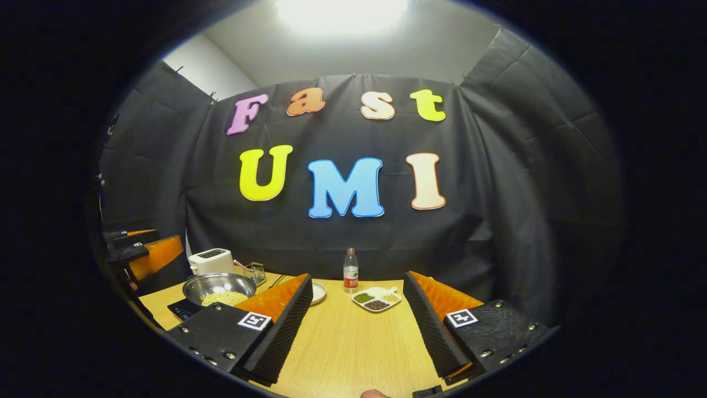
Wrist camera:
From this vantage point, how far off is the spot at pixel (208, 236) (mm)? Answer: 790 millimetres
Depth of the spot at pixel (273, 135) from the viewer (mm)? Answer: 849 millimetres
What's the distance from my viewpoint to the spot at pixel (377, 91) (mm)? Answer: 857 millimetres
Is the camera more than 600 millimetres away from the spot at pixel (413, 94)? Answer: Yes
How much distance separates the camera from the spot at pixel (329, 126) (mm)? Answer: 839 millimetres
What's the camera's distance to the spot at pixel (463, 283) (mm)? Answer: 672 millimetres
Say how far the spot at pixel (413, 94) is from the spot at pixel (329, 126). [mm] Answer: 566 millimetres
